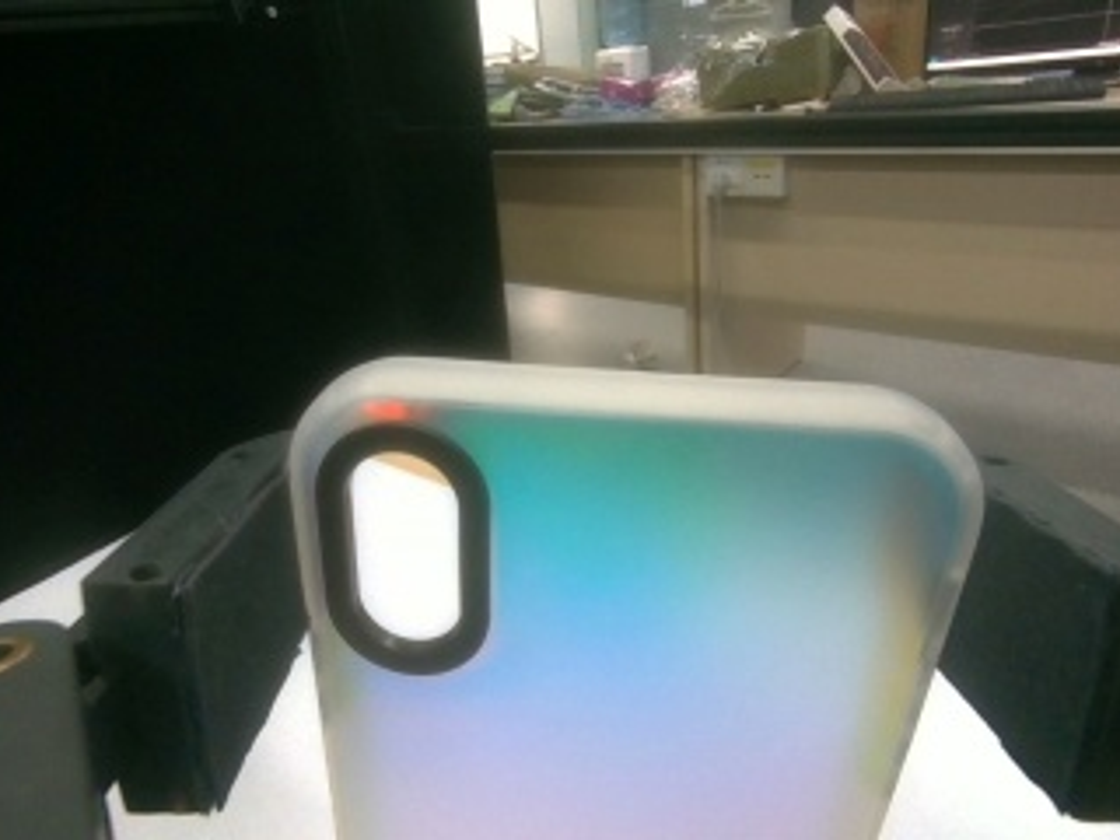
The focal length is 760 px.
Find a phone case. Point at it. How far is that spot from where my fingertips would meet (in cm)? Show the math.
Where the fingertips would meet: pixel (595, 465), depth ≈ 11.2 cm
Phone case: pixel (635, 614), depth ≈ 7.2 cm
Forward = object depth - fingertip depth = 7.2 - 11.2 = -4.0 cm
Right of the fingertips ≈ 0.1 cm
Down from the fingertips ≈ 1.2 cm
Straight-line distance = √(forward² + right² + down²) = √((-4.0)² + 0.1² + 1.2²) = 4.2 cm
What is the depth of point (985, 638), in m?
0.082
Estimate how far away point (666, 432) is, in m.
0.065
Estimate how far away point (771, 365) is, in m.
2.086
